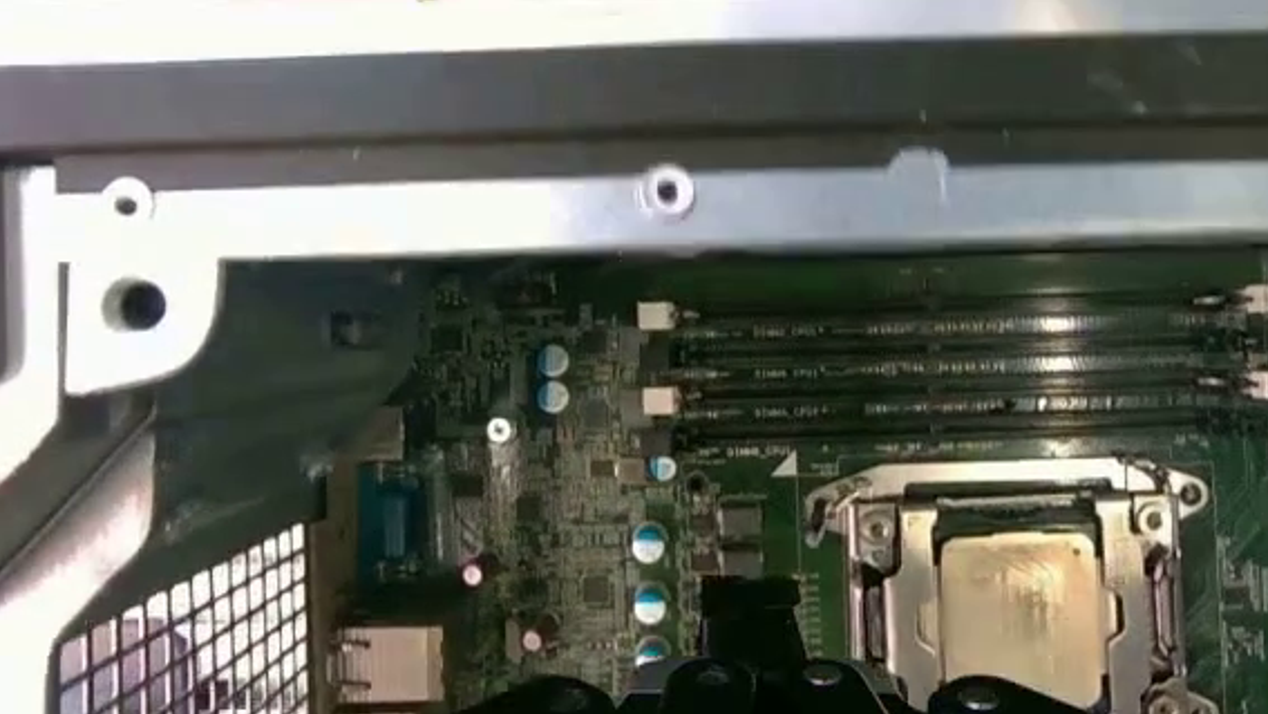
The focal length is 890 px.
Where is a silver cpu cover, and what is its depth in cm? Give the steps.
Position in the image: (1029, 574)
Edges: (850, 599), (1179, 599)
Size in pixels = 1179 - 850 = 329 px
Actual size: about 8.2 cm
Distance = focal length * actual size / size in pixels = 890 * 8.2 / 329 = 22.2 cm
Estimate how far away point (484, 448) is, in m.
0.227
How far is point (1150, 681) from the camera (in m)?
0.217
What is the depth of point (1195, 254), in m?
0.227
